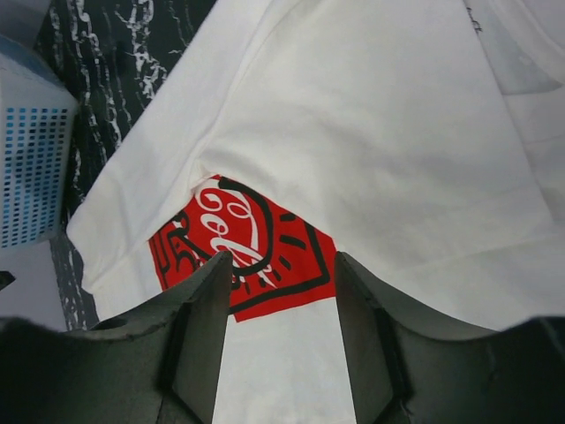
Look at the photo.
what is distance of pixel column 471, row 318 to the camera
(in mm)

185 mm

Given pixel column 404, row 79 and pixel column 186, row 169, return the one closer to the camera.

pixel column 404, row 79

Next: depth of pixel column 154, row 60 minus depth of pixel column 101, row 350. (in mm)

326 mm

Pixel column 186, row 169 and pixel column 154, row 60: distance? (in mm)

135 mm

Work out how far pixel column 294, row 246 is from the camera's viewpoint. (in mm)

263 mm

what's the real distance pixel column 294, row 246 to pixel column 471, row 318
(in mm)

127 mm

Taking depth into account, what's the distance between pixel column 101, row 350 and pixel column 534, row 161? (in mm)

187 mm

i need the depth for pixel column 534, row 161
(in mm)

160 mm

